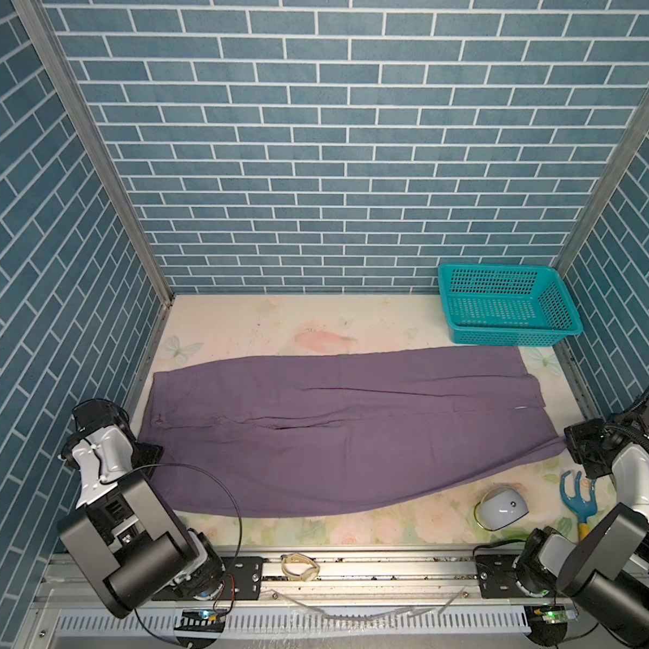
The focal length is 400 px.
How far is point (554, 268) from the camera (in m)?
1.18
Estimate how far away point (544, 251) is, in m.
1.15
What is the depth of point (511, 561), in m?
0.77
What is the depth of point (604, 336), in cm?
99.3
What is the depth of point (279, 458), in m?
0.90
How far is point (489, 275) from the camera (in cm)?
119.2
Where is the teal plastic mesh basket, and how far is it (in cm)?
(481, 304), 121.7 cm
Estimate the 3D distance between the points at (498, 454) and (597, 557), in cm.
49.8
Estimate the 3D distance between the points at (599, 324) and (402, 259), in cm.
54.1
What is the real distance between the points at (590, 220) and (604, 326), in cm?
27.9
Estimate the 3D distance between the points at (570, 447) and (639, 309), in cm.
36.4
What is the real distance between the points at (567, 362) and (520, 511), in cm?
54.6
